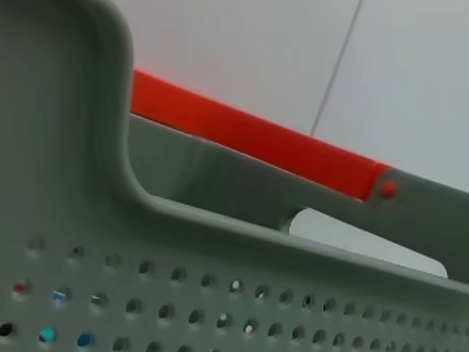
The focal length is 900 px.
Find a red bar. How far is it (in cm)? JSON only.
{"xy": [256, 140], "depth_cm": 53.0}
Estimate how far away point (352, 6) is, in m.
0.594
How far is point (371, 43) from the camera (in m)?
0.621
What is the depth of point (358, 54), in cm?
61.5
